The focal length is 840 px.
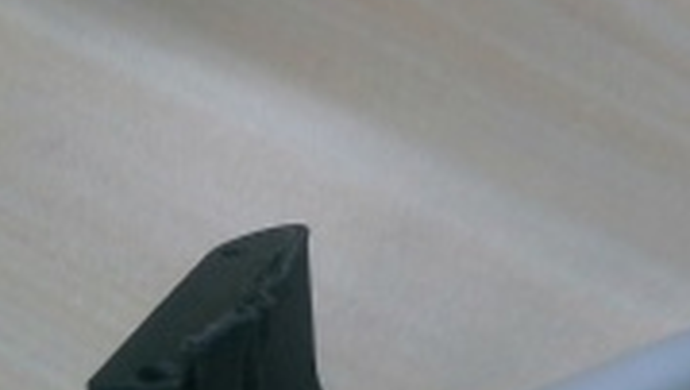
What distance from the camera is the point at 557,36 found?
15.1cm

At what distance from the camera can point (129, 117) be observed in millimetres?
157

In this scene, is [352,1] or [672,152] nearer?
[672,152]

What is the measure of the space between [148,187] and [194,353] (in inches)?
3.19

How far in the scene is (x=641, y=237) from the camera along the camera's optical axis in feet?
0.430

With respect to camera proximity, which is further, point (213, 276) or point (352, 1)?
point (352, 1)

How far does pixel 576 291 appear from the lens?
0.129 m

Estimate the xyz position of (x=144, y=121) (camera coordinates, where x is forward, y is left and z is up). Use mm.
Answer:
(156, 34, 13)

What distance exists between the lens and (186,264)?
142mm

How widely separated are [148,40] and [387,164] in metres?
0.053

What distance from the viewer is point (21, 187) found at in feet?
0.505

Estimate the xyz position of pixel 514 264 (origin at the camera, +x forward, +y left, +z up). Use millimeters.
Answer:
(133, -28, -11)

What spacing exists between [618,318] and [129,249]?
80 mm

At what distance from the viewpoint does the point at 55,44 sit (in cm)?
16.7

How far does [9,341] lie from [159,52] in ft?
0.186

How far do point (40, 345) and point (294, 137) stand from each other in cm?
5.2

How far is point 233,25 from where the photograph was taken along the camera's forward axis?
163 mm

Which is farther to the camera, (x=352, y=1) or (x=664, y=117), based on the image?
(x=352, y=1)

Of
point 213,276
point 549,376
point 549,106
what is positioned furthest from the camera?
point 549,106

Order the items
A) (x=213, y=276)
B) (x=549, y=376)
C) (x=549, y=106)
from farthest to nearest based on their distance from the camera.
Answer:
(x=549, y=106) → (x=549, y=376) → (x=213, y=276)

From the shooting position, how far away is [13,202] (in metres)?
0.153

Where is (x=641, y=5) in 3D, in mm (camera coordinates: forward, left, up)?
(151, -56, 36)

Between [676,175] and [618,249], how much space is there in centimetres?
1.7
